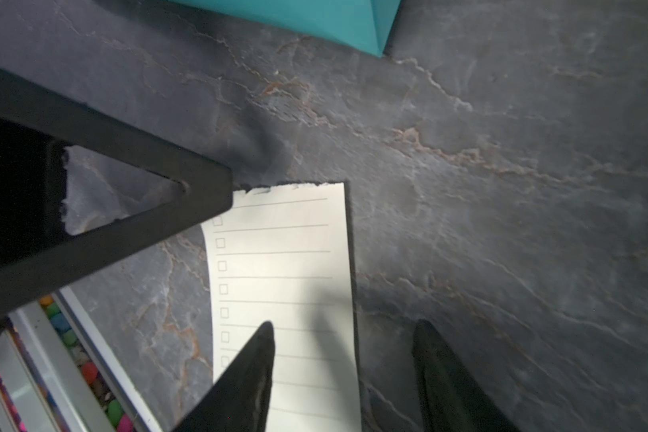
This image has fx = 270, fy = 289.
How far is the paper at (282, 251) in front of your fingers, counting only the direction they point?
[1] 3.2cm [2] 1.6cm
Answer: [1] 3.2cm
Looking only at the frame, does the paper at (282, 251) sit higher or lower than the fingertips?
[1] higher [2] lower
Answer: [1] higher
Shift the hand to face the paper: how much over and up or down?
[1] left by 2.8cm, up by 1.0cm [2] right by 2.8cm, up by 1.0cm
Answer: [1] left by 2.8cm, up by 1.0cm
